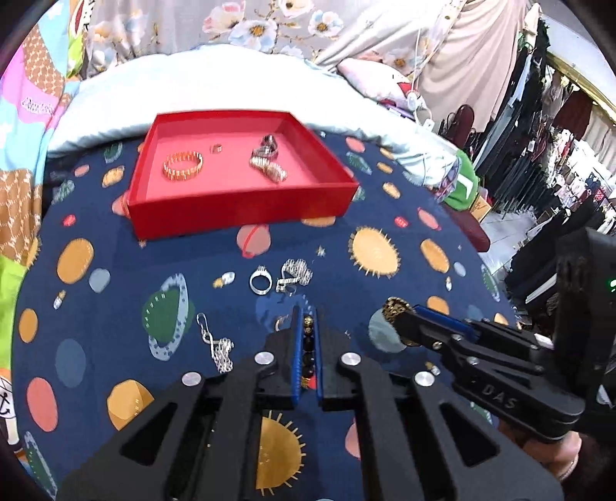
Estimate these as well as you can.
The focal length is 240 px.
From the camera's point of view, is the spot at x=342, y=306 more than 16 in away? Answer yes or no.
No.
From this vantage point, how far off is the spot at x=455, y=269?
Depth: 11.9 in.
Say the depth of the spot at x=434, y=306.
9.7 in from the camera.
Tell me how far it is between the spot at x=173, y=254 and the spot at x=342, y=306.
Close to 6.6 in.
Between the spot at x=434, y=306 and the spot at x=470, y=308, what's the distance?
Somewhere around 2.9 in.
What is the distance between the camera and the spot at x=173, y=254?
Close to 7.8 in.
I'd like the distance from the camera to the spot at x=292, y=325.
Close to 4.1 in.
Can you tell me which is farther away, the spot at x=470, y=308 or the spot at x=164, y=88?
The spot at x=164, y=88 is further away.
